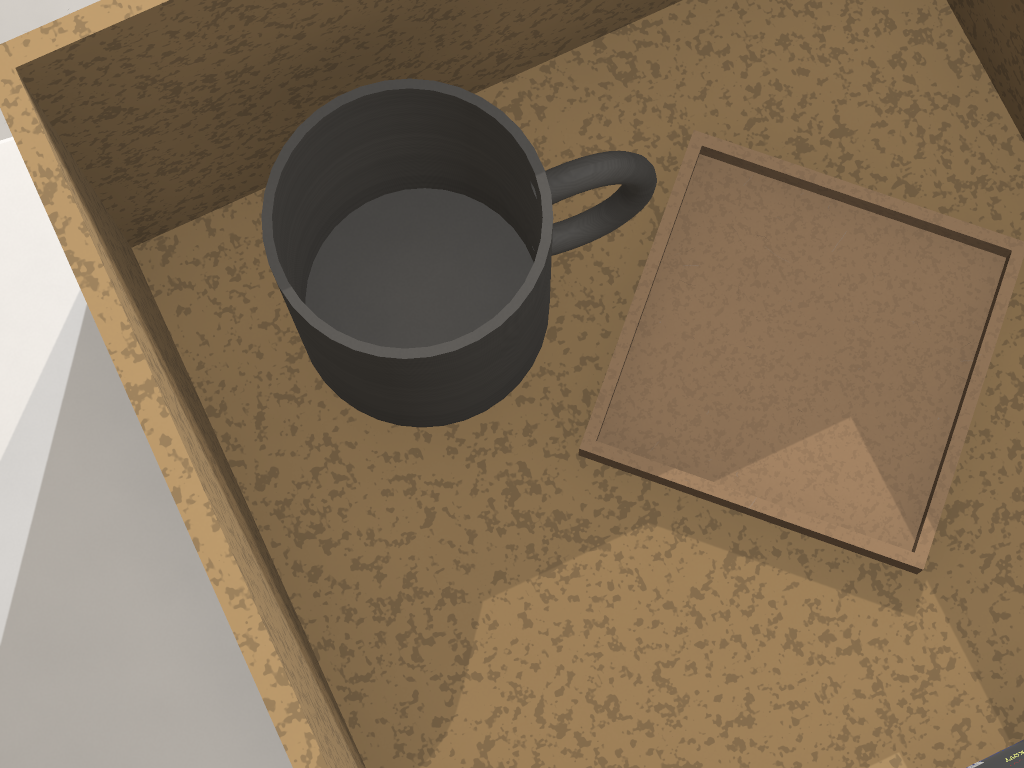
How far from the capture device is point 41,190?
0.55m

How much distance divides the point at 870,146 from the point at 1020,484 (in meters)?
0.12

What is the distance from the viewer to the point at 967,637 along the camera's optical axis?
0.69m

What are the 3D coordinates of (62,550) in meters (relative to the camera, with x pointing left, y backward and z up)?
(0.145, -0.698, -0.054)

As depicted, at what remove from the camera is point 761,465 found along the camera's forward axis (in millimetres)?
697

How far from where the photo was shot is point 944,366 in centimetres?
70.3

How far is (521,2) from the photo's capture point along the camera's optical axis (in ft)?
2.20

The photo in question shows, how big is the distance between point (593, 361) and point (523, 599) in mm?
81

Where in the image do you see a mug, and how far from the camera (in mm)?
(427, 245), 712 mm

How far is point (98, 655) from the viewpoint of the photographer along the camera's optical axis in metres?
0.69

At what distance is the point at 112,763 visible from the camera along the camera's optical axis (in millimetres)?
684

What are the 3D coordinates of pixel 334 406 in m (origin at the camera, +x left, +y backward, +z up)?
(0.058, -0.705, -0.007)

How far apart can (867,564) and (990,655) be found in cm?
4.8

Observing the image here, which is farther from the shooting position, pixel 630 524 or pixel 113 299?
pixel 630 524

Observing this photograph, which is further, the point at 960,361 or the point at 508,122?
the point at 960,361

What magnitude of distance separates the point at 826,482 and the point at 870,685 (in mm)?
66

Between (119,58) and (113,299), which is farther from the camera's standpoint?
(119,58)

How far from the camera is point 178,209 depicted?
0.70 m
